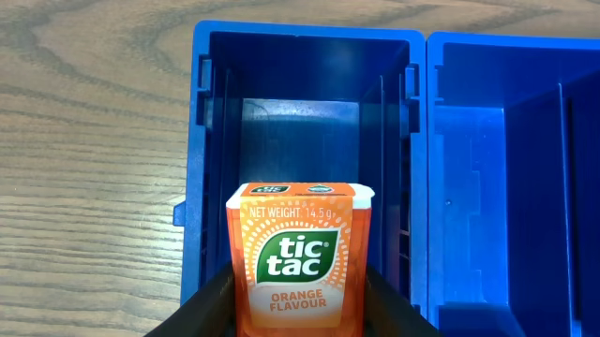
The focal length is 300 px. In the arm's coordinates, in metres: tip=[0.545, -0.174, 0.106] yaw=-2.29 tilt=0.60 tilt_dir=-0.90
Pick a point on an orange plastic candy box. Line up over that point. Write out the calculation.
Orange plastic candy box: pixel (300, 253)
Going straight down, the gripper lands at: (294, 281)
Error right in the picture ≈ 0.000 m
Error up in the picture ≈ 0.012 m
Picture right, in the arm's axes = (cos(yaw), sin(yaw)) = (cos(-2.29), sin(-2.29)) = (-0.659, -0.752)
Picture up, in the arm's axes = (-sin(yaw), cos(yaw)) = (0.752, -0.659)
Move = error right * picture right + error up * picture up = 0.000 * (-0.659, -0.752) + 0.012 * (0.752, -0.659) = (0.009, -0.008) m
Goal = tip + move = (0.545, -0.174) + (0.009, -0.008) = (0.554, -0.182) m
Length of the move = sqrt(0.009^2 + (-0.008)^2) = 0.012 m
Lined up before the move (within 0.02 m)? 0.012 < 0.02, so yes
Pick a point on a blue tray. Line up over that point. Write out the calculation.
Blue tray: pixel (208, 140)
Going straight down, the gripper lands at: (294, 281)
Error right in the picture ≈ -0.036 m
Error up in the picture ≈ 0.050 m
Picture right, in the arm's axes = (cos(yaw), sin(yaw)) = (cos(-2.29), sin(-2.29)) = (-0.659, -0.752)
Picture up, in the arm's axes = (-sin(yaw), cos(yaw)) = (0.752, -0.659)
Move = error right * picture right + error up * picture up = -0.036 * (-0.659, -0.752) + 0.050 * (0.752, -0.659) = (0.061, -0.006) m
Goal = tip + move = (0.545, -0.174) + (0.061, -0.006) = (0.606, -0.180) m
Length of the move = sqrt(0.061^2 + (-0.006)^2) = 0.061 m
Lined up before the move (within 0.02 m)? 0.061 >= 0.02, so no
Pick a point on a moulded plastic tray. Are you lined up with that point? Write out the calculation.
Moulded plastic tray: pixel (309, 36)
Going straight down, the gripper lands at: (294, 281)
Error right in the picture ≈ 0.005 m
Error up in the picture ≈ 0.095 m
Picture right, in the arm's axes = (cos(yaw), sin(yaw)) = (cos(-2.29), sin(-2.29)) = (-0.659, -0.752)
Picture up, in the arm's axes = (-sin(yaw), cos(yaw)) = (0.752, -0.659)
Move = error right * picture right + error up * picture up = 0.005 * (-0.659, -0.752) + 0.095 * (0.752, -0.659) = (0.068, -0.066) m
Goal = tip + move = (0.545, -0.174) + (0.068, -0.066) = (0.613, -0.240) m
Length of the move = sqrt(0.068^2 + (-0.066)^2) = 0.095 m
Lined up (within 0.02 m)? 0.095 >= 0.02, so no
